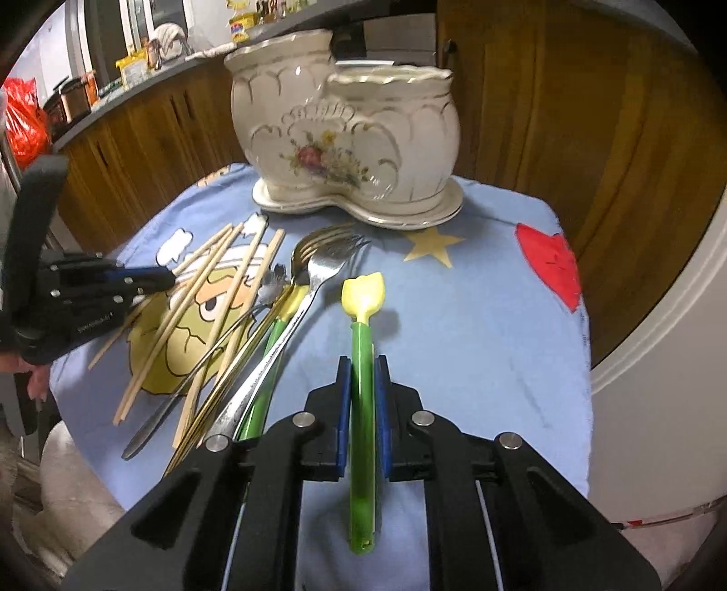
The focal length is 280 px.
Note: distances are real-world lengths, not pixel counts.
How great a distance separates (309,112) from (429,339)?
0.526 feet

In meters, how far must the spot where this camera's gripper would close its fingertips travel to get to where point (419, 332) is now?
0.045

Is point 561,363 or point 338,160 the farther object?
point 338,160

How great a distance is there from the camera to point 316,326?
0.165m

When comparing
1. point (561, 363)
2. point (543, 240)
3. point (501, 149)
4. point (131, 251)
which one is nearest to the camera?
point (561, 363)

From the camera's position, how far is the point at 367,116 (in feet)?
0.442

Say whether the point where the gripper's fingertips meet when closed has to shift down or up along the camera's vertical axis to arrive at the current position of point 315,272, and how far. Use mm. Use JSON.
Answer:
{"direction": "up", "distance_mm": 52}

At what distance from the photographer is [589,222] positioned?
10.10 inches

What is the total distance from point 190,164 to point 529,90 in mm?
1362

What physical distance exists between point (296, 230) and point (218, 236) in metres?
0.080

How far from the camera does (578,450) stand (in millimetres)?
97

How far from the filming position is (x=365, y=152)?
15.0 cm

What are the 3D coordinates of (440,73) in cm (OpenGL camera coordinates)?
(4.8, 13.4, -12.2)

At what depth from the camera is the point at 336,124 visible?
0.148m

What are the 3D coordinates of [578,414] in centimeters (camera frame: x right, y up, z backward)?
(12.1, -6.4, -11.0)

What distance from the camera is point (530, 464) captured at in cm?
5.1

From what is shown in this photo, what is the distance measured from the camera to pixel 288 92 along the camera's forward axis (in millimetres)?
141

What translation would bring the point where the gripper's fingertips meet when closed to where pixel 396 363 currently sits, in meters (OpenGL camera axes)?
(0.018, 0.002, -0.015)

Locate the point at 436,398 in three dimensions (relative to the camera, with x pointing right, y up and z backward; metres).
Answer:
(0.038, -0.050, -0.129)

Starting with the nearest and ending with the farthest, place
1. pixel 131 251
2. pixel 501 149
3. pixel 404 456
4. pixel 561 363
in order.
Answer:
pixel 404 456 → pixel 561 363 → pixel 131 251 → pixel 501 149

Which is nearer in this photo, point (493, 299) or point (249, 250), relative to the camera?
point (493, 299)

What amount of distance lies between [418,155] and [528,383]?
14.4 cm

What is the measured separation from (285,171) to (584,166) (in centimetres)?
33.3

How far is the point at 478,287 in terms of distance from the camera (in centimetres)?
17.0

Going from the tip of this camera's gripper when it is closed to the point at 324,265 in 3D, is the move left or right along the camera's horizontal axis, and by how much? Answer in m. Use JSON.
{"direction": "left", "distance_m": 0.024}
